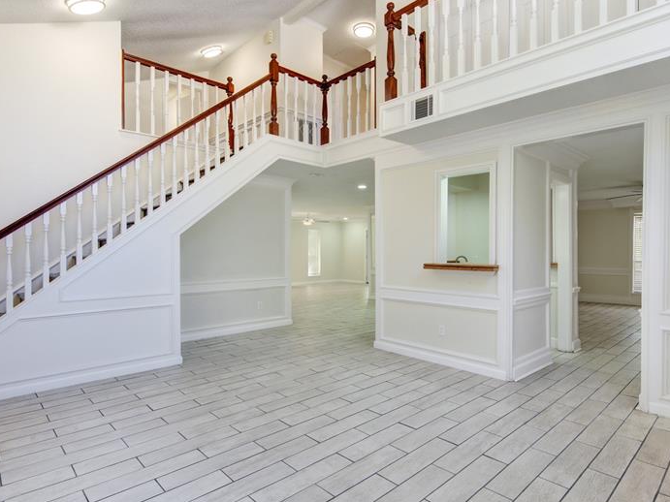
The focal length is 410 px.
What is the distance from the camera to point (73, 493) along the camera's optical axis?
208cm

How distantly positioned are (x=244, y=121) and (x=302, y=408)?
11.9ft

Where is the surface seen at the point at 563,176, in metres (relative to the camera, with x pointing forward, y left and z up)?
(4.82, -2.70, 0.88)

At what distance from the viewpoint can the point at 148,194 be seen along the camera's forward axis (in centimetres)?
415

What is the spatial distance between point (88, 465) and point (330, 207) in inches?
338

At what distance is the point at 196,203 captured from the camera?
4447mm

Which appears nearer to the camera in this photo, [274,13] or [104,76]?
[104,76]

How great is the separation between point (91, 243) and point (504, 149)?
4188mm

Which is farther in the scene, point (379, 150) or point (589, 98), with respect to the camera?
point (379, 150)

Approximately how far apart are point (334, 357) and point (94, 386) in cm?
240

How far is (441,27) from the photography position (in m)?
4.45

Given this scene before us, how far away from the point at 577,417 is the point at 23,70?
6.40 meters

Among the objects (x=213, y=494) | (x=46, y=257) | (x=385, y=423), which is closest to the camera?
(x=213, y=494)

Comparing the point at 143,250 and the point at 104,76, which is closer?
the point at 143,250

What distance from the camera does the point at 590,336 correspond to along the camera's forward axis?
586 cm

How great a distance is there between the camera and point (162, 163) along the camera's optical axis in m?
4.27

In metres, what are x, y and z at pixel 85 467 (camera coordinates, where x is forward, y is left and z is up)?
(2.33, 1.44, -1.25)

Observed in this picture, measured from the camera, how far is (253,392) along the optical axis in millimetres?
3520

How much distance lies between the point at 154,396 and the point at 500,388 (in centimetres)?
303

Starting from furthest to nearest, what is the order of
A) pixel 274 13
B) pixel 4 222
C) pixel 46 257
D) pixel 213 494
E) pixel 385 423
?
pixel 274 13, pixel 4 222, pixel 46 257, pixel 385 423, pixel 213 494

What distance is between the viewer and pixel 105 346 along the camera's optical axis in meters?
3.90

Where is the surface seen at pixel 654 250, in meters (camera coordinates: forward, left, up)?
(3.08, -2.41, 0.00)

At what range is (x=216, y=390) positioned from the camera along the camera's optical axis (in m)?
3.59
